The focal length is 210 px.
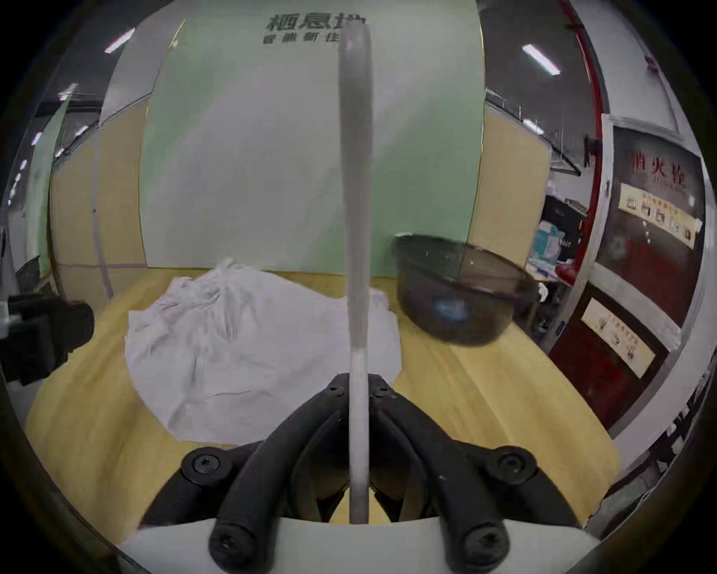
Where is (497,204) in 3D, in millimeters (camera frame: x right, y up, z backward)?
(508, 303, -629)

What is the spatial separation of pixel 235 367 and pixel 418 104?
76.2 cm

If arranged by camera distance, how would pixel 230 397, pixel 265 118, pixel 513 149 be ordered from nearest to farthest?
pixel 230 397 → pixel 265 118 → pixel 513 149

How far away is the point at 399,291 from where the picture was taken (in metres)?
0.50

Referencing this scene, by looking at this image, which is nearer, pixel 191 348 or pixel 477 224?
pixel 191 348

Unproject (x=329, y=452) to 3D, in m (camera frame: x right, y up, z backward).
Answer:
(-0.011, -0.062, -0.064)

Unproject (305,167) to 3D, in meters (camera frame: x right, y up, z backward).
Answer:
(-0.142, 0.320, -0.500)

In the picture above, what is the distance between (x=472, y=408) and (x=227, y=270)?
67.6 cm

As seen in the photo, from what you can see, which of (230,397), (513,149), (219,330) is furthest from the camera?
(513,149)

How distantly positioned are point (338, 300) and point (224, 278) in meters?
0.31

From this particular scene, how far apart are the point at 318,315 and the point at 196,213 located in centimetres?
50.3

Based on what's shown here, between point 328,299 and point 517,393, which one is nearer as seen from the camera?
point 517,393

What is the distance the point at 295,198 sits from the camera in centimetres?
53.3

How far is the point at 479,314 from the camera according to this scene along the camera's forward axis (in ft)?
1.14

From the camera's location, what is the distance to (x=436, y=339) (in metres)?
0.42

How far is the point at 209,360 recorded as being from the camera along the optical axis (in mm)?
282

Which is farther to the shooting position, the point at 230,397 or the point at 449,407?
the point at 449,407

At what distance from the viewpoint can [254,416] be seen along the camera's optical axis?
22.4cm

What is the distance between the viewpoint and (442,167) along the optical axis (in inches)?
20.93

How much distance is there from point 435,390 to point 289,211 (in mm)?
546

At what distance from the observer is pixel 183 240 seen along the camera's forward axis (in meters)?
0.52

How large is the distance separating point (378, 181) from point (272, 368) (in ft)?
1.69

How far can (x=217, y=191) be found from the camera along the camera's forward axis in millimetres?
486
